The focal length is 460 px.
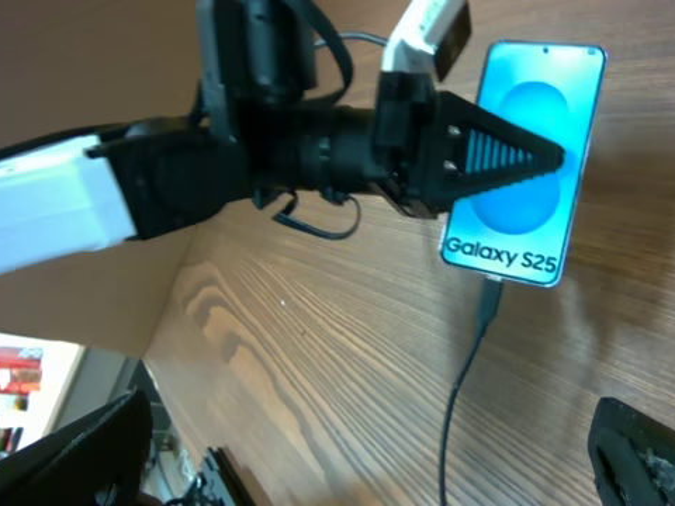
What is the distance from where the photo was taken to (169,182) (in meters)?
0.275

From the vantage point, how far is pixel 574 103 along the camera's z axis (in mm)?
250

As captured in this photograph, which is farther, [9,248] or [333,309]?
[333,309]

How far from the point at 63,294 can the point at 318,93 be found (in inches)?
21.73

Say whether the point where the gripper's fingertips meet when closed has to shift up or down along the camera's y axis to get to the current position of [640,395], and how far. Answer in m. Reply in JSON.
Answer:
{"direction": "down", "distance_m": 0.048}

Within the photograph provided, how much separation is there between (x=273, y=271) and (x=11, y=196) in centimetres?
38.4

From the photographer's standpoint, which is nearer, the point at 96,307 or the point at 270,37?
the point at 270,37

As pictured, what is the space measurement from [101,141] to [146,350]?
721mm

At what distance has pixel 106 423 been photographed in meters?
0.083

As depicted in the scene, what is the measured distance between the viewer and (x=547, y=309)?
0.310 metres

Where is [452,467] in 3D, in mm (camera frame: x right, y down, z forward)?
(85, 159, 332)

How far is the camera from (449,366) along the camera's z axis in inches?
14.20

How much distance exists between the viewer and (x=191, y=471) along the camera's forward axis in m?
0.636

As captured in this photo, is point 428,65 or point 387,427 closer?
point 428,65

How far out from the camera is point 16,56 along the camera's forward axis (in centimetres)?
68.6

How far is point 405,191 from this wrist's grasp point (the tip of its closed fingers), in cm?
19.2

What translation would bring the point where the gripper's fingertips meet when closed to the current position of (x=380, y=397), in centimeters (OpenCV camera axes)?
(3.2, 9.5, 31.3)

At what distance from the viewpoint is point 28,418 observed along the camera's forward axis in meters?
2.034

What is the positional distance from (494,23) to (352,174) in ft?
0.916

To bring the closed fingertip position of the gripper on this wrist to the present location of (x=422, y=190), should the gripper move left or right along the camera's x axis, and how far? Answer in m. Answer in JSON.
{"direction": "right", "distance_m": 0.043}

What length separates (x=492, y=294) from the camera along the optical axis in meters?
0.346

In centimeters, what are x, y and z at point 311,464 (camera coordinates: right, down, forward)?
(-2.5, 20.8, 45.1)

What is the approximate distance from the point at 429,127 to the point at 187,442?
59.4 centimetres

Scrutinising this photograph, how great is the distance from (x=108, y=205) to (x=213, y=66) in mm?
101

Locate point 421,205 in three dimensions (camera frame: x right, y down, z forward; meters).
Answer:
(0.051, -0.028, 0.271)

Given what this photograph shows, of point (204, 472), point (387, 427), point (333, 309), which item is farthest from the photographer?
point (204, 472)

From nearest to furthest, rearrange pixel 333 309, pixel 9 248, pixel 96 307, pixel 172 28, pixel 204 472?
pixel 9 248 < pixel 333 309 < pixel 204 472 < pixel 172 28 < pixel 96 307
